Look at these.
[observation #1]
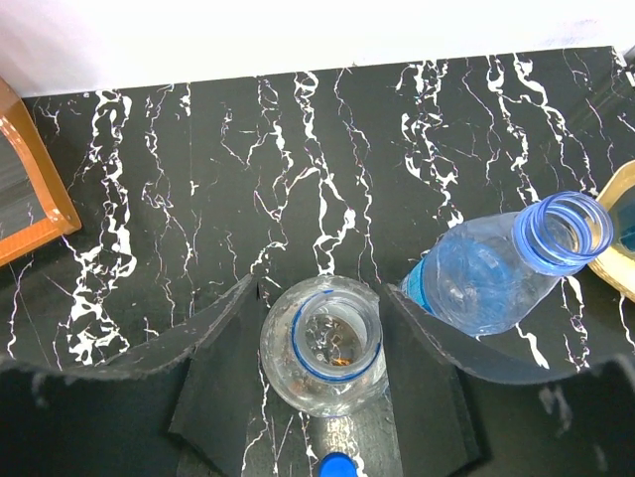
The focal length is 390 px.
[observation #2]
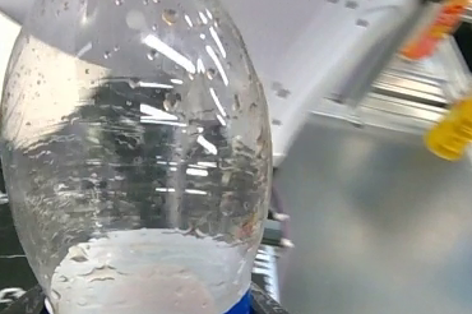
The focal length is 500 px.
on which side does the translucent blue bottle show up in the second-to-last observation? right
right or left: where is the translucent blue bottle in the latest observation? left
